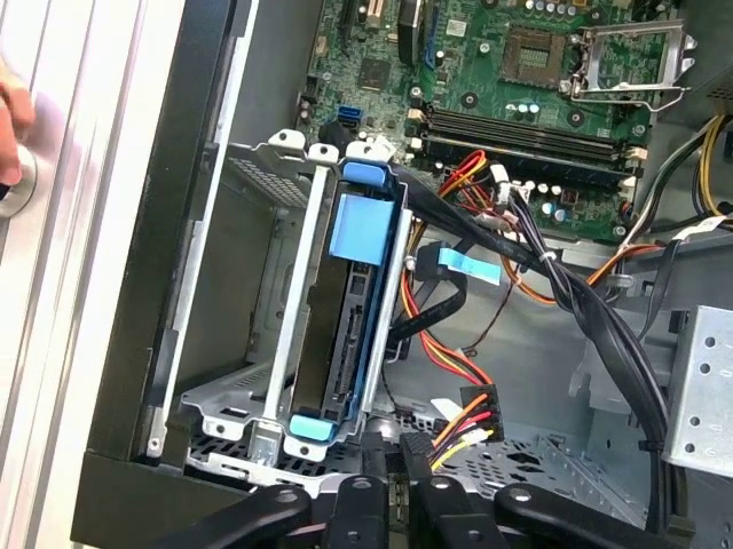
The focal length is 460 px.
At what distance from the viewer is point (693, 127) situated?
0.317 metres

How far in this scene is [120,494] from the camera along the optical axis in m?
0.173

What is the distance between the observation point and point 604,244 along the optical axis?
32.1 cm

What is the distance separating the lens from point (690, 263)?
0.233 metres

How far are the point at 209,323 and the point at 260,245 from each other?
0.091 m

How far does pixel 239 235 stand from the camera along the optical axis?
28.0 centimetres

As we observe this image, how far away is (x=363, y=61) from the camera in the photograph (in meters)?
0.331

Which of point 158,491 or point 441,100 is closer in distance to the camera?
point 158,491

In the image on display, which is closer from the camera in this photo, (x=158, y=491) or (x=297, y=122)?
(x=158, y=491)

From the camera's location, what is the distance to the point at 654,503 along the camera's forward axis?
18.8cm

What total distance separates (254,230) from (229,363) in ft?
0.293

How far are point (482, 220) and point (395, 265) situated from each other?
99 mm

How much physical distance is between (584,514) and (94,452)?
170 millimetres

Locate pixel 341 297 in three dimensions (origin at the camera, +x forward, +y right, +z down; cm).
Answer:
(19.0, -0.9, 0.8)

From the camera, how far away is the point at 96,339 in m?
0.362

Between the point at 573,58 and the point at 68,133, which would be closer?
the point at 573,58

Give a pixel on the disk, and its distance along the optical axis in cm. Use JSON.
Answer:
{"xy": [346, 332], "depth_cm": 18.9}

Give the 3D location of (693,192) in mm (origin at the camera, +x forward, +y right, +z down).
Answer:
(292, 214, -56)
